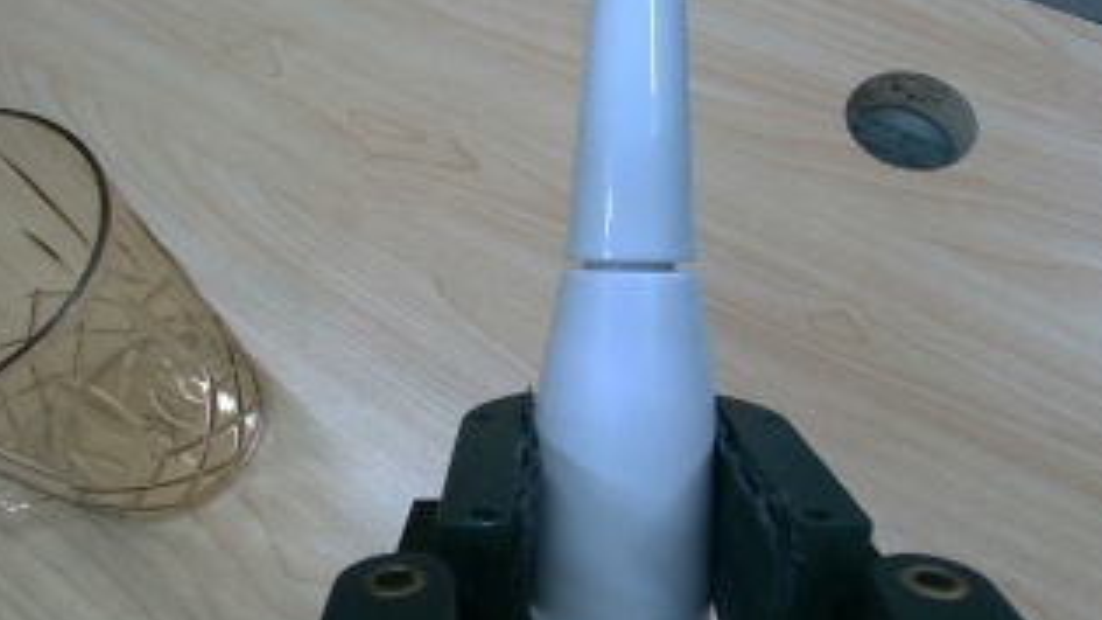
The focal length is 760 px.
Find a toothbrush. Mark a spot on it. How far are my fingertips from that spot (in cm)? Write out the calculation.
Where the fingertips would meet: pixel (611, 453), depth ≈ 11.2 cm
Toothbrush: pixel (627, 418), depth ≈ 8.7 cm
Ahead = object depth − fingertip depth = 8.7 − 11.2 = -2.5 cm
Right of the fingertips ≈ 0.0 cm
Down from the fingertips ≈ -0.5 cm
Total distance = √(ahead² + right² + down²) = √((-2.5)² + 0.0² + (-0.5)²) = 2.5 cm
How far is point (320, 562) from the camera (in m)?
0.23
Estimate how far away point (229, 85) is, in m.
0.31
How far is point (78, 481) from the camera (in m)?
0.20
